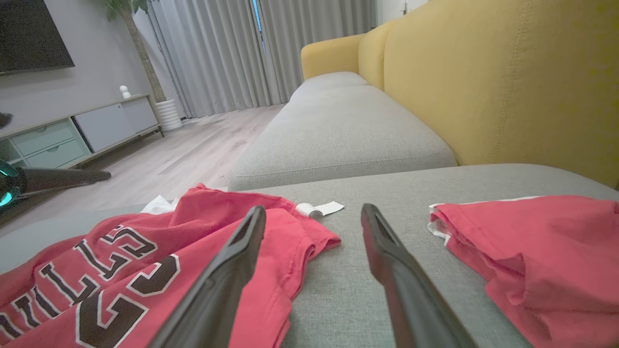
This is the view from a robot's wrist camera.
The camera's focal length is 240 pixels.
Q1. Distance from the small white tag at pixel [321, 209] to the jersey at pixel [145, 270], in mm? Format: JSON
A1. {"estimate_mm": 195}

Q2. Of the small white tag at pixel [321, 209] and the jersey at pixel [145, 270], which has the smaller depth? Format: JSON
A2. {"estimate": "jersey"}

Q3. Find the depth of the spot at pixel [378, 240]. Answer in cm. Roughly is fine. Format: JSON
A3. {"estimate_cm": 9}

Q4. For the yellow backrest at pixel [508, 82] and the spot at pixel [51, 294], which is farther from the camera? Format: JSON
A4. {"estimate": "yellow backrest at pixel [508, 82]"}

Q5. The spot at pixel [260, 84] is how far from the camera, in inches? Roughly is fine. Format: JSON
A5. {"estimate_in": 134}

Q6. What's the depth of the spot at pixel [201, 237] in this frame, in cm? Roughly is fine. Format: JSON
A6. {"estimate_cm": 26}

